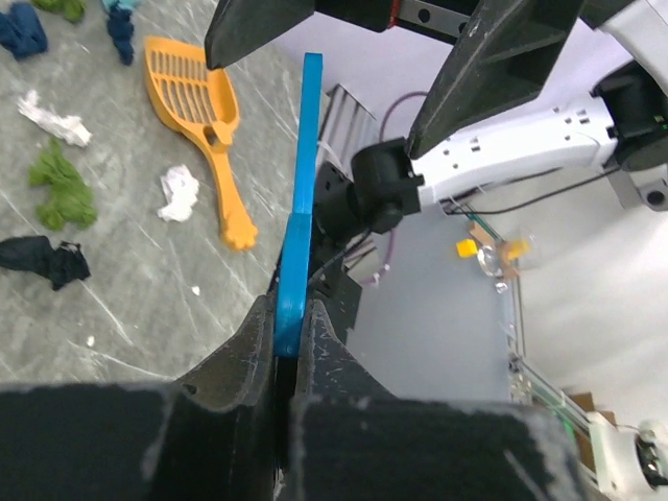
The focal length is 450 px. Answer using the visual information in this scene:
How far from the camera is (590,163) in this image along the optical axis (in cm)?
47.0

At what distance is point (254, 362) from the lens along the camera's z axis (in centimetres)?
9.0

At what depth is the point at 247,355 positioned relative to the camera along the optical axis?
94 mm

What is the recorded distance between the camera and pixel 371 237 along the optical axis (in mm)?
654

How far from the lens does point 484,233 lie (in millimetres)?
929

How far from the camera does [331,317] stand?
20.94 inches

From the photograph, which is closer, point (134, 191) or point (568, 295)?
point (134, 191)

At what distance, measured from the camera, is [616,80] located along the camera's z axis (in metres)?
0.450

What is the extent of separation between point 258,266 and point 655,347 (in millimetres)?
1048

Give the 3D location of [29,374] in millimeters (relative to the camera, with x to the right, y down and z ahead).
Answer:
(-214, 87, 304)

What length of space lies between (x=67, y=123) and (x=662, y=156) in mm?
559

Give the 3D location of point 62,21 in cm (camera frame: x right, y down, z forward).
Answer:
(-26.6, -22.4, 42.6)

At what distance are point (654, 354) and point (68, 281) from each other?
1.248m

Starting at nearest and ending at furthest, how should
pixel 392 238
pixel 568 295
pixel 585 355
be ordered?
pixel 392 238 < pixel 568 295 < pixel 585 355

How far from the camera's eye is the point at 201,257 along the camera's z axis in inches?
17.38

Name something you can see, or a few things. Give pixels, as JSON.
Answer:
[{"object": "blue handle", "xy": [300, 209]}]

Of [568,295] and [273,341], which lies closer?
[273,341]

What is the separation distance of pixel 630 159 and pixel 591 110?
2.42 inches
